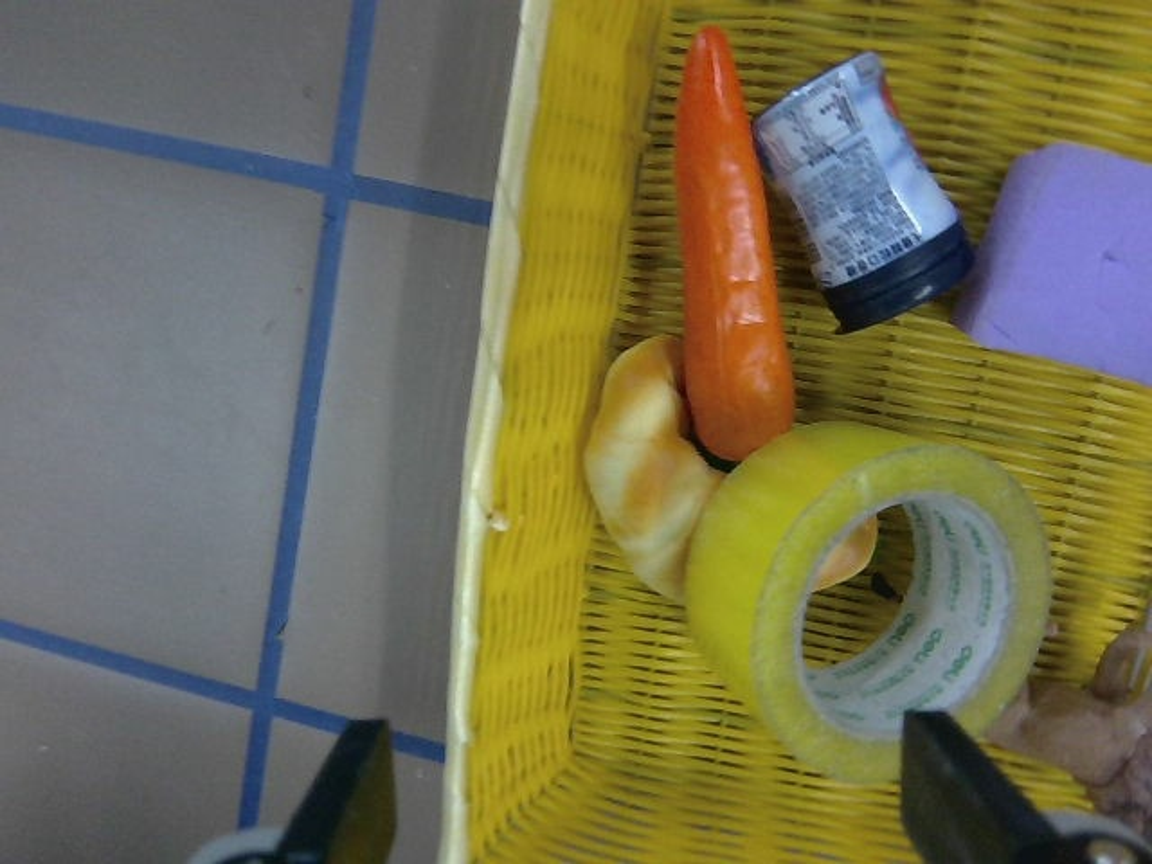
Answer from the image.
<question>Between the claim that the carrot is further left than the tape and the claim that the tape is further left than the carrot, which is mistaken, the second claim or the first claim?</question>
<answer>The second claim.</answer>
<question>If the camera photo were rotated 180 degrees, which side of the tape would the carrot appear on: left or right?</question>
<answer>Right.</answer>
